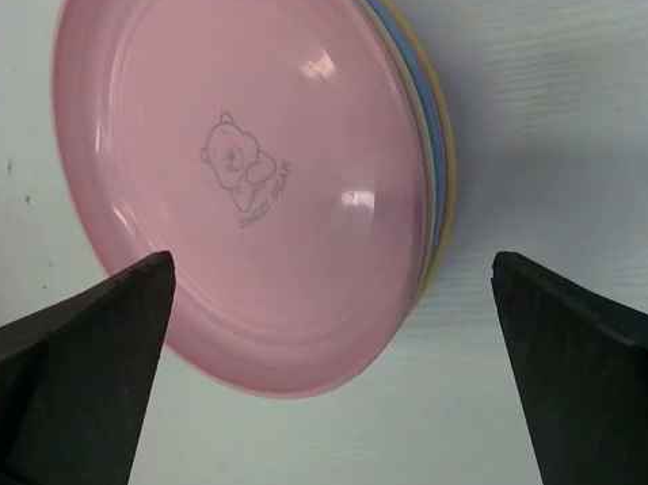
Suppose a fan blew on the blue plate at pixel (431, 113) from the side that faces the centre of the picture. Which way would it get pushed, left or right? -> Right
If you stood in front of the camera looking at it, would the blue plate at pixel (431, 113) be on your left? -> Yes
